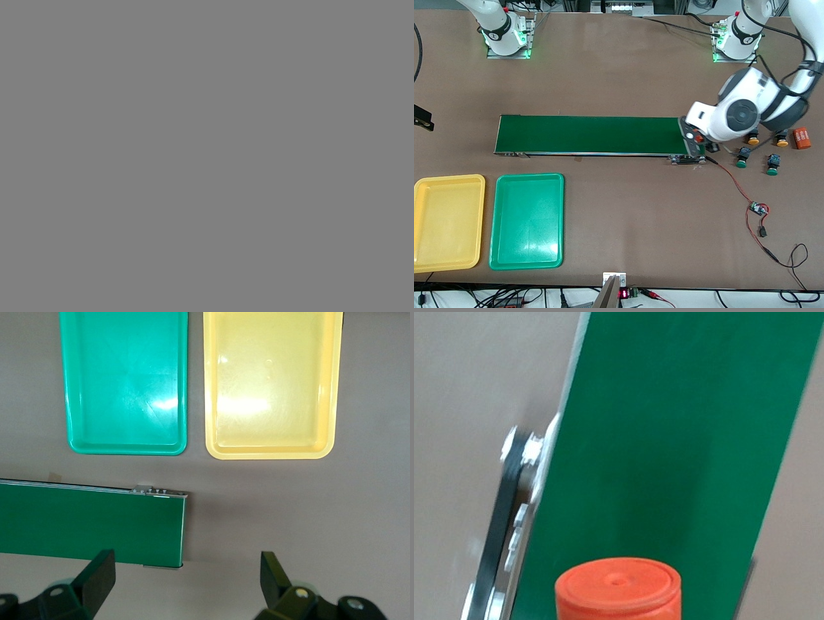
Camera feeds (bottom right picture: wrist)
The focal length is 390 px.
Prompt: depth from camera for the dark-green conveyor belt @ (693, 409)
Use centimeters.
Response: 23.8 centimeters

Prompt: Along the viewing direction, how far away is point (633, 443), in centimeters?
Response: 23.5 centimeters

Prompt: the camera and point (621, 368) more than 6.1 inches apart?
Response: yes

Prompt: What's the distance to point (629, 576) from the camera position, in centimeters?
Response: 14.4 centimeters

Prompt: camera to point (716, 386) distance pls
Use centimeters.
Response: 23.9 centimeters

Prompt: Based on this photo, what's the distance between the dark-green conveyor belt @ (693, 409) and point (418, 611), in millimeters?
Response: 250 millimeters

